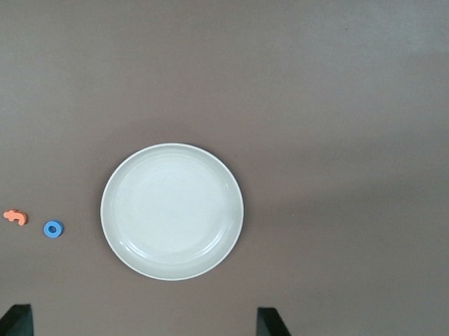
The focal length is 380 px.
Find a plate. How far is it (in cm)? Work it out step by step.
Position in the image: (172, 202)
Endpoints: (122, 261), (221, 162)
Span in the image = √((221 − 122)² + (261 − 162)²) = 140 px
Physical span ≈ 19.8 cm
Depth = focal length × physical span / span in the image = 380 × 19.8 / 140 = 53.7 cm
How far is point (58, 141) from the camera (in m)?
0.531
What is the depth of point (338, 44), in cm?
51.1
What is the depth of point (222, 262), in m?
0.568
